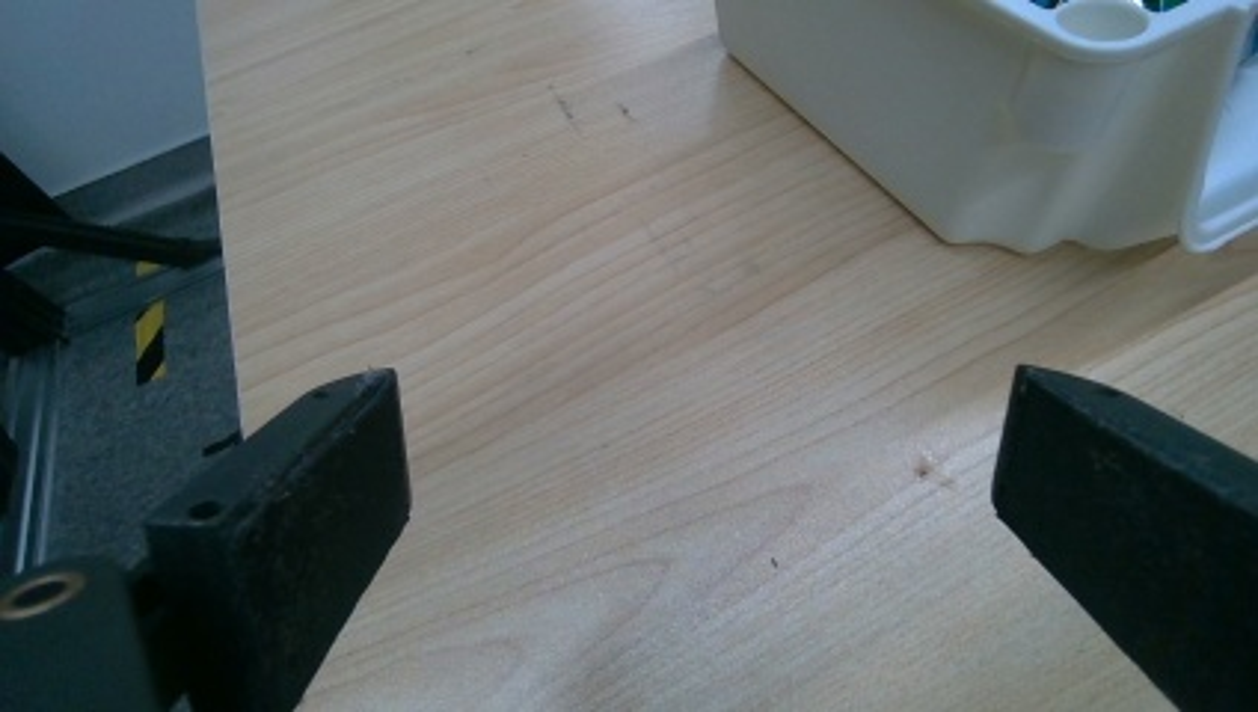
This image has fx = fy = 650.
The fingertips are 6.0 centimetres off the table.
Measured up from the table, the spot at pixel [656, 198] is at 0.0 centimetres.
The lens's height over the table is 15.8 centimetres.
